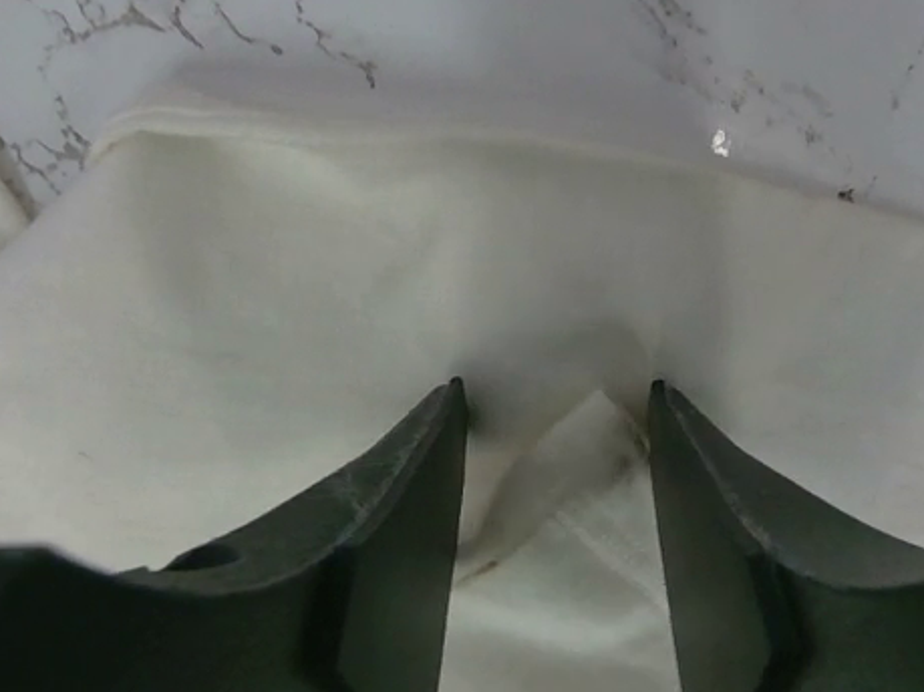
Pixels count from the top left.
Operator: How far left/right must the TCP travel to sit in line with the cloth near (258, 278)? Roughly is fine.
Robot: 5 cm to the left
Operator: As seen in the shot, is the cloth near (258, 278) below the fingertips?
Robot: no
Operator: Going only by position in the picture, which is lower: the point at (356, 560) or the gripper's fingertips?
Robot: the point at (356, 560)
